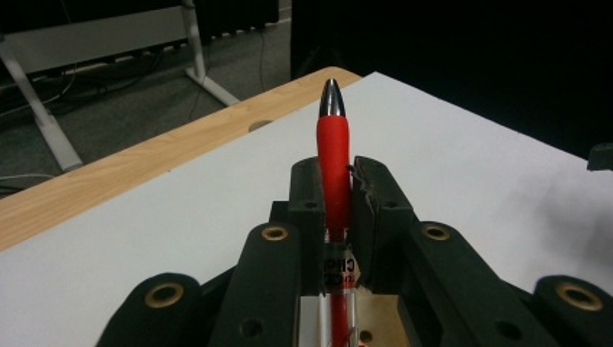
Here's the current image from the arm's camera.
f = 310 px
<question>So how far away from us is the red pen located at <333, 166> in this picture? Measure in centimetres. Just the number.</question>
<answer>9.5</answer>
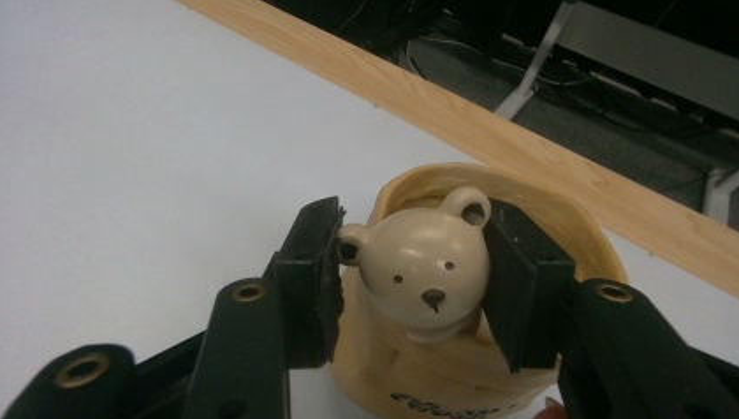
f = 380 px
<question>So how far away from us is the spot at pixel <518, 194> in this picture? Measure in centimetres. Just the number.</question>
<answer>11.4</answer>
